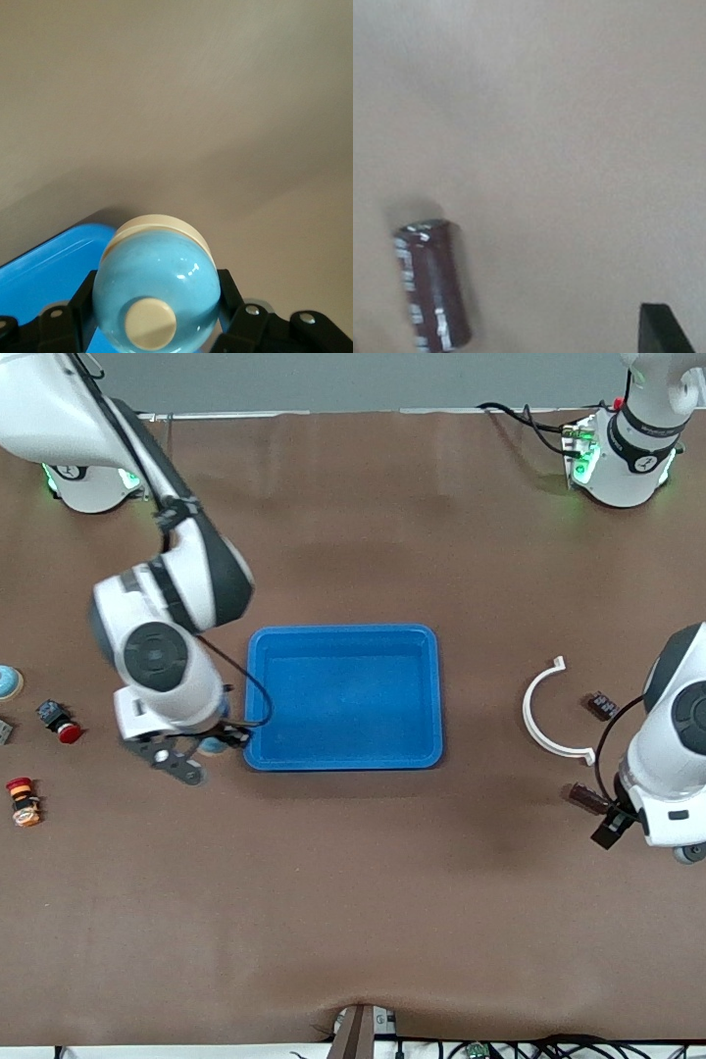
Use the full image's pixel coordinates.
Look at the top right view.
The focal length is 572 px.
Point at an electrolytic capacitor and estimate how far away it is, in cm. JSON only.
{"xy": [431, 285], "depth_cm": 27.6}
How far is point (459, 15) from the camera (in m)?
0.301
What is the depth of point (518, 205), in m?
0.300
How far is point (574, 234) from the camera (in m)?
0.299
